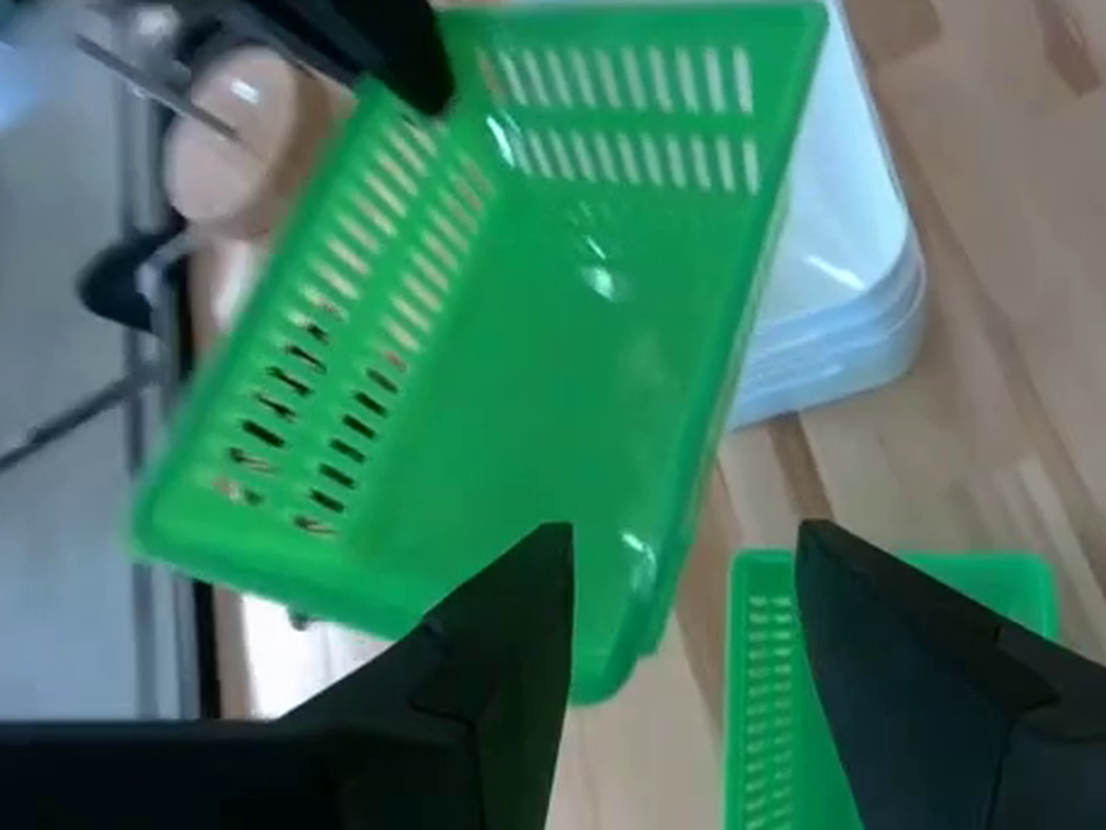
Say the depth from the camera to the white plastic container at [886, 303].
255 mm
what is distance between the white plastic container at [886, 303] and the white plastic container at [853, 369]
59 mm
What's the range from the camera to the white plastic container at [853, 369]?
311 mm
